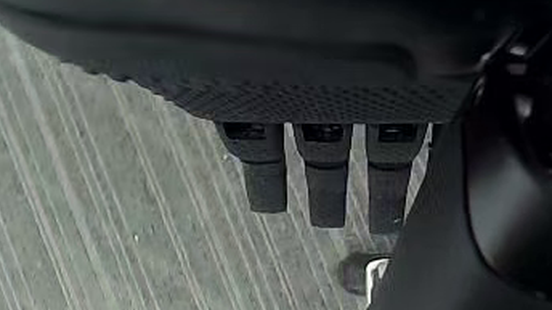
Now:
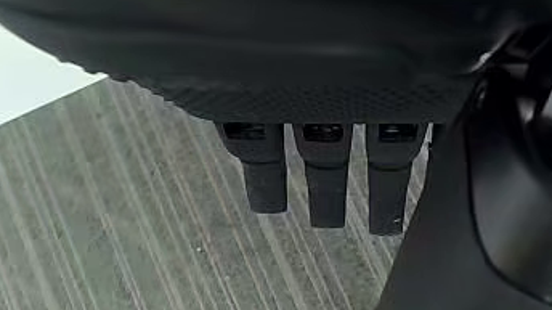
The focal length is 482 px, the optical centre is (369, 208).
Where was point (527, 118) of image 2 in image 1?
on the gripper
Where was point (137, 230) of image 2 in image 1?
[161, 134]
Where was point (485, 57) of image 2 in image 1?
on the gripper
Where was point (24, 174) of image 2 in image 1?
[44, 69]
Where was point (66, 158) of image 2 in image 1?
hidden
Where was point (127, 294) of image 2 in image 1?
[151, 200]
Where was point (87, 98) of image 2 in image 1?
out of view
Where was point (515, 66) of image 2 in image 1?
on the gripper
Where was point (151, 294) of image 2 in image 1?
[176, 201]
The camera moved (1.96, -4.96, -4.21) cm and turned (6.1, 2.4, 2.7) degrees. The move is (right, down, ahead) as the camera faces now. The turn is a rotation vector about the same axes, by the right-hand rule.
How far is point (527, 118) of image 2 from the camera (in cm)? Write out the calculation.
Same point in image 1: it moves with the camera, so can't triangulate
Depth by eye ≈ 5.7 cm
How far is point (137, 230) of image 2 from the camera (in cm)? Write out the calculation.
Same point in image 1: (161, 134)
Lens distortion: small
Without the rotation = (161, 134) rotated by (-6.1, -2.4, -2.7) degrees = (137, 195)
Shift in y = 195 − 230 = -35 px
Pixels from centre = 195 − 208 = -13 px
Depth = (focal length × move down − pixels from centre × move ahead) / shift = (482 × (-4.96) − (-13) × (-4.21)) / (-35) = (-2390.72 − 54.73) / (-35) = -2445.45 / (-35) = 69.9 cm
